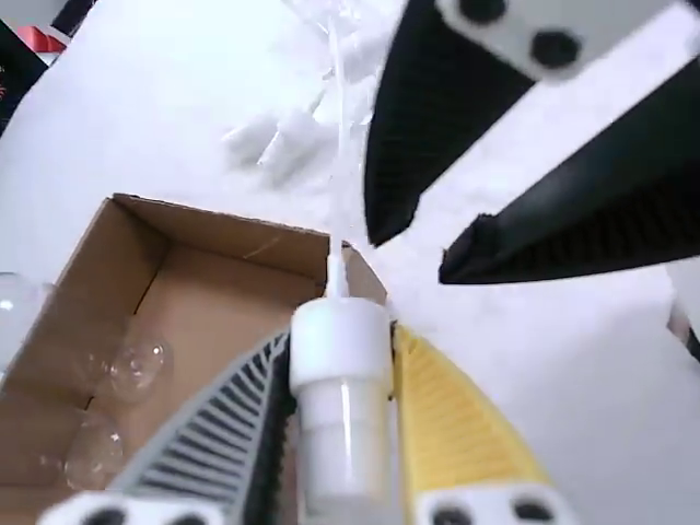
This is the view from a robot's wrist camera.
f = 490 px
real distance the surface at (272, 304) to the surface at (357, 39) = 19.5 centimetres
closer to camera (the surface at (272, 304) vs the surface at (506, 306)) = the surface at (506, 306)
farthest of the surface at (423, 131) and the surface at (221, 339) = the surface at (221, 339)
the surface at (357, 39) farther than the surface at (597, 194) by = 25.7 centimetres
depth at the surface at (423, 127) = 7.8 centimetres
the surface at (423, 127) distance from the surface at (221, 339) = 21.1 centimetres
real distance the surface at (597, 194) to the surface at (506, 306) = 14.7 centimetres
